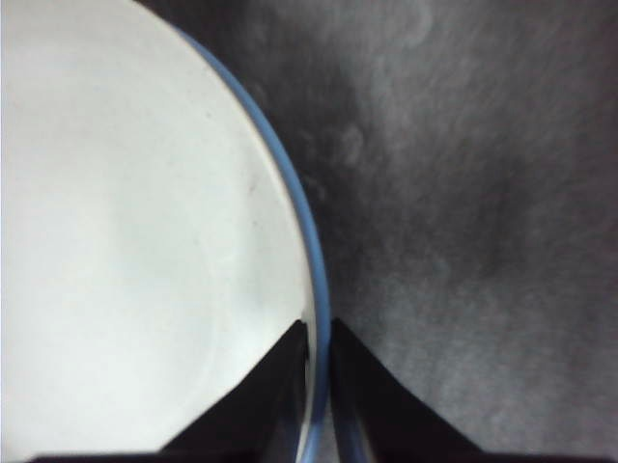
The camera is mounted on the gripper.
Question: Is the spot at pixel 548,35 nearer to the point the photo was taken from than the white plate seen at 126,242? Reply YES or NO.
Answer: YES

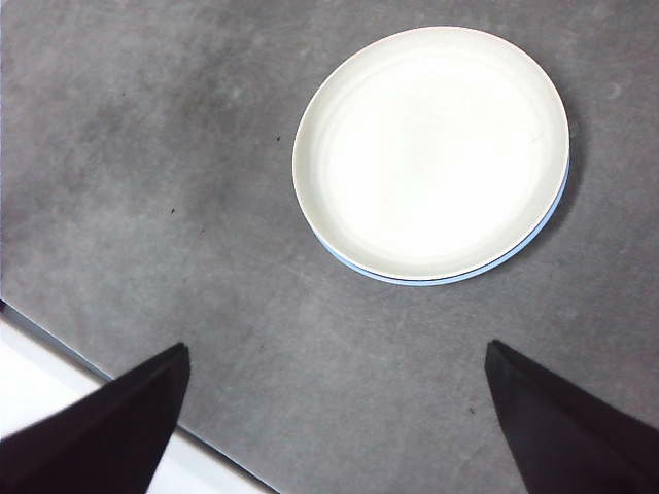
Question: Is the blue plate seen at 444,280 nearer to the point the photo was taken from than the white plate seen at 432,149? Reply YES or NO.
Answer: YES

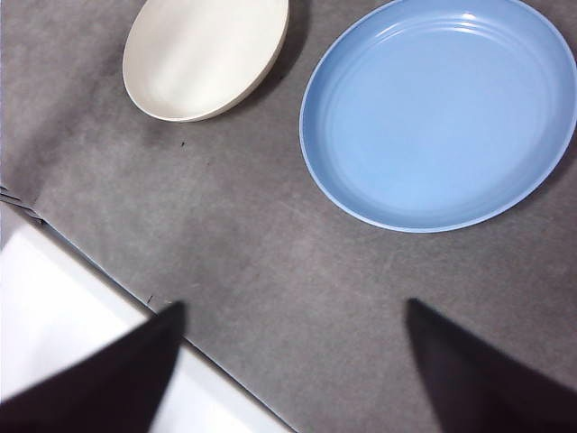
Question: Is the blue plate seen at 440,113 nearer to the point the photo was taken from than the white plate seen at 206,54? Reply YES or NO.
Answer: YES

